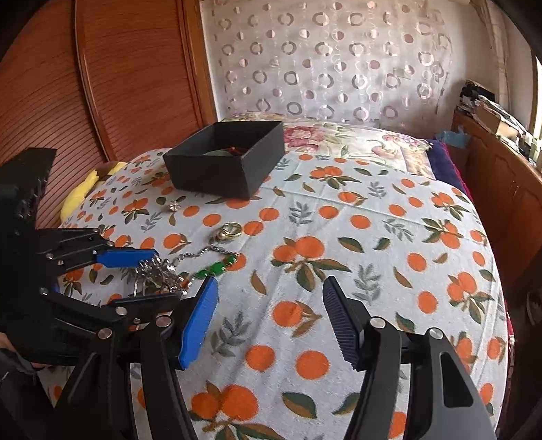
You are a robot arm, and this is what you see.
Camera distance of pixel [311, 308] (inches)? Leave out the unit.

5.6

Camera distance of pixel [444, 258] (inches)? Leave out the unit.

6.1

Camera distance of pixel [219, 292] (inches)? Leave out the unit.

6.3

